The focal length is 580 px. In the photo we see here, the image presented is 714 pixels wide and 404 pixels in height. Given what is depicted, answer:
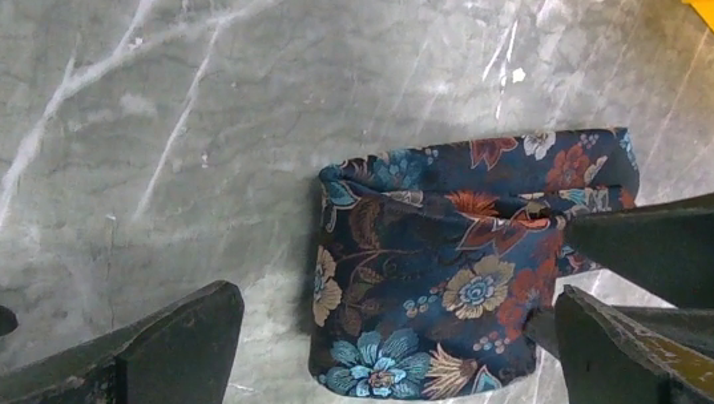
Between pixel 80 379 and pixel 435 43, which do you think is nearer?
pixel 80 379

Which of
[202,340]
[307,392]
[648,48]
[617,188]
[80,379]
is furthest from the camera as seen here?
[648,48]

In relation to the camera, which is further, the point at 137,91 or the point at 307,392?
the point at 307,392

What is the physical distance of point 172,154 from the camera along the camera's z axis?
16.7cm

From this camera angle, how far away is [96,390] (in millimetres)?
87

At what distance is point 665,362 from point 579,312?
0.119 feet

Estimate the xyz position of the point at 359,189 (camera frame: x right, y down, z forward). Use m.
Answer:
(0.001, -0.003, 0.163)

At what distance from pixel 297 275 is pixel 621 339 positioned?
0.124 meters

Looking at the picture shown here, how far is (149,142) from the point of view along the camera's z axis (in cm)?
16.3

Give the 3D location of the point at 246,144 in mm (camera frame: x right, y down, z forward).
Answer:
(-33, -17, 180)

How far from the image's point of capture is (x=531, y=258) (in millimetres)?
179

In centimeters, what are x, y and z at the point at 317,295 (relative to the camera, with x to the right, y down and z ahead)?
(-1.2, 2.9, 17.8)

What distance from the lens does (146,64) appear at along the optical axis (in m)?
0.159

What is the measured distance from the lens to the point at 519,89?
250 millimetres

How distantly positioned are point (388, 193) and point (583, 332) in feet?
0.336

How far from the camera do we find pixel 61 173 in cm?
15.2

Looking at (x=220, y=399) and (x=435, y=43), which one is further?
(x=435, y=43)

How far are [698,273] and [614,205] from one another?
76 mm

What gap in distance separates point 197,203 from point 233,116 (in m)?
0.028

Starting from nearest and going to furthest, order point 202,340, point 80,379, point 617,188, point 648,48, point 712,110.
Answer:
point 80,379
point 202,340
point 617,188
point 648,48
point 712,110

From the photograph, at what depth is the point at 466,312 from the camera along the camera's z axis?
176mm

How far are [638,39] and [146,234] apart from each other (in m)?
0.268

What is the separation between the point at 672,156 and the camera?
0.353 m
